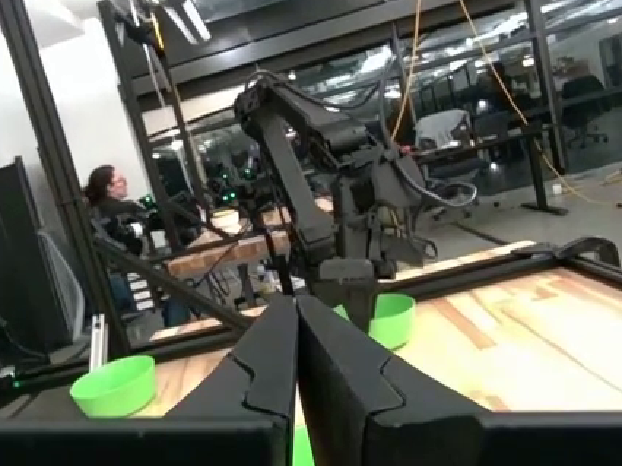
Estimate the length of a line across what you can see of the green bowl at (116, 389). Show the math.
True size ≈ 10.4 cm
Edges: (76, 403), (155, 377)
Size in pixels = √((155 - 76)² + (403 - 377)²) = 83 px
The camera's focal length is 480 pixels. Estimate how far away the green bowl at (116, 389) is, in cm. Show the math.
Depth = focal length × true size / size in pixels = 480 × 10.4 / 83 = 60.1 cm
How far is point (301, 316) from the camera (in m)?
0.094
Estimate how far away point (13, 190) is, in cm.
343.5
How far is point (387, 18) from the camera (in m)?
3.570
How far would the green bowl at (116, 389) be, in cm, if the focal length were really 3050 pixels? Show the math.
Depth = focal length × true size / size in pixels = 3050 × 10.4 / 83 = 382.2 cm
